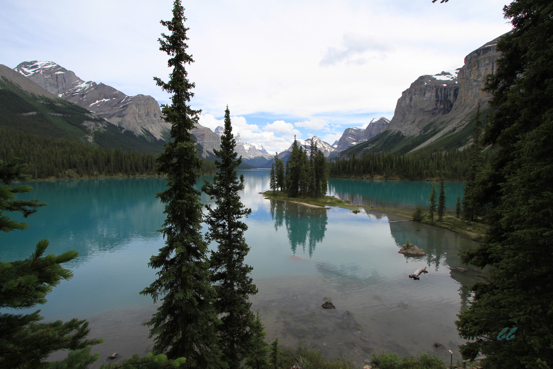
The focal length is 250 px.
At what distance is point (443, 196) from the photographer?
52.8 m

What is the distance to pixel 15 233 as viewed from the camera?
43.6m

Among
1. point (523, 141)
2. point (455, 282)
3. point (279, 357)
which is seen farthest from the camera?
point (455, 282)

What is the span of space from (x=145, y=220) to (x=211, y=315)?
51.5 meters

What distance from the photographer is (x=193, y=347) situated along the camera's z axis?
12047mm

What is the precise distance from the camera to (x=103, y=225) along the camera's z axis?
170 feet

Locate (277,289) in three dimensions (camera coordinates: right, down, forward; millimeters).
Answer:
(54, 11049, 25984)

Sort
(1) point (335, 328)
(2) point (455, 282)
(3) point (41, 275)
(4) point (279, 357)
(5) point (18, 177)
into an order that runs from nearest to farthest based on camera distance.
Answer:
(3) point (41, 275) → (5) point (18, 177) → (4) point (279, 357) → (1) point (335, 328) → (2) point (455, 282)

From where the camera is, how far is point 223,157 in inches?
626

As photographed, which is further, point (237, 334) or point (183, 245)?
point (237, 334)

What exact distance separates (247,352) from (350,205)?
66185 mm

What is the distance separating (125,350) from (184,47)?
19.8 m

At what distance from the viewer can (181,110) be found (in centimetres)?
1163

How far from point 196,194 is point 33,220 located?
63486 mm

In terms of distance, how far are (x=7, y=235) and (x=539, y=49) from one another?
6639 cm

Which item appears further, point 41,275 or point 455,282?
point 455,282

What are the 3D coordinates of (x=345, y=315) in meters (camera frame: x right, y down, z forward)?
(5.95, 11.22, 21.16)

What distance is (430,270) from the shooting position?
31031 mm

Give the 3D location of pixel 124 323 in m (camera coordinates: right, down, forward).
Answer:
(-12.51, 11.39, 20.27)

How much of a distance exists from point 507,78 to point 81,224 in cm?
6716

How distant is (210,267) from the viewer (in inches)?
579

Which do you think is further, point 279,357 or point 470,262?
point 279,357

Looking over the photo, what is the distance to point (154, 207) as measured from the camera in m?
71.4
